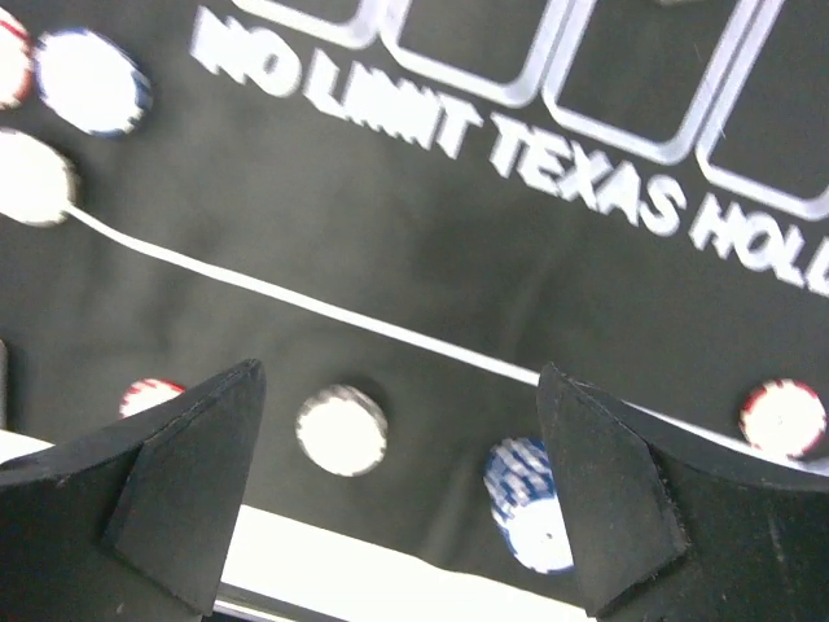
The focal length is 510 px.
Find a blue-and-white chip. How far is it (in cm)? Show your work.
Pixel: (91, 83)
Edge pixels: (64, 118), (113, 45)
Size in pixels = sqrt((113 - 64)**2 + (118 - 45)**2) = 88 px
True size ~ 4.0 cm
Depth = focal length * true size / size in pixels = 510 * 4.0 / 88 = 23.2 cm
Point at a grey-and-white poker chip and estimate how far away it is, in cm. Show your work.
Pixel: (341, 424)
Edge pixels: (310, 398), (377, 465)
Size in pixels = sqrt((377 - 310)**2 + (465 - 398)**2) = 95 px
True size ~ 4.8 cm
Depth = focal length * true size / size in pixels = 510 * 4.8 / 95 = 25.8 cm
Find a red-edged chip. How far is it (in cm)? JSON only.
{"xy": [145, 394], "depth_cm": 27.5}
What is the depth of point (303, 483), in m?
0.291
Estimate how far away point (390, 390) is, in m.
0.275
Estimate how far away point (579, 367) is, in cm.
26.9
